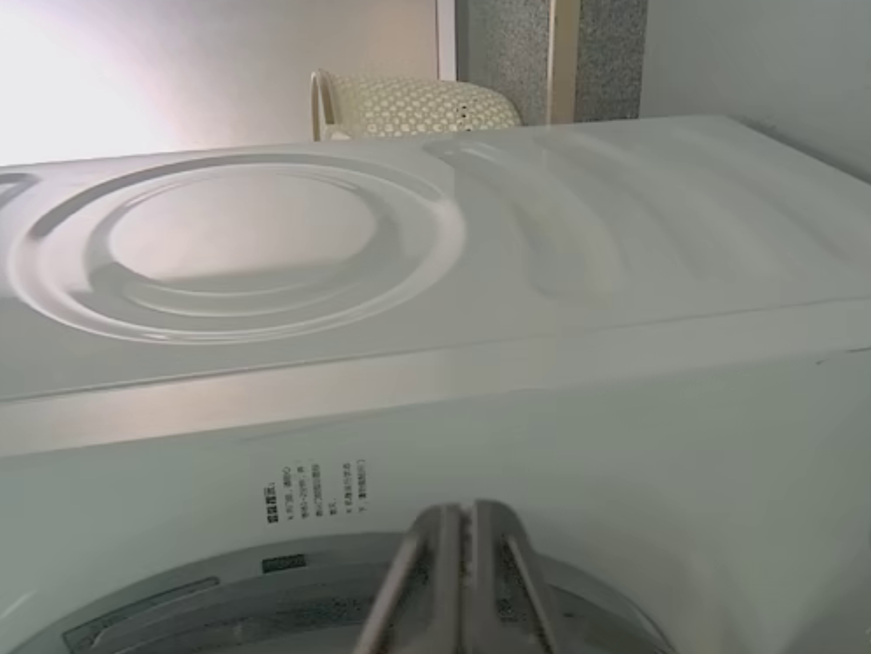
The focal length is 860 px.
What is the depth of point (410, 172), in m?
0.626
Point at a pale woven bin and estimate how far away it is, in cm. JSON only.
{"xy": [359, 104], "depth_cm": 101.6}
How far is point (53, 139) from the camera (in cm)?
118.3
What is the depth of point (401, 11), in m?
1.226
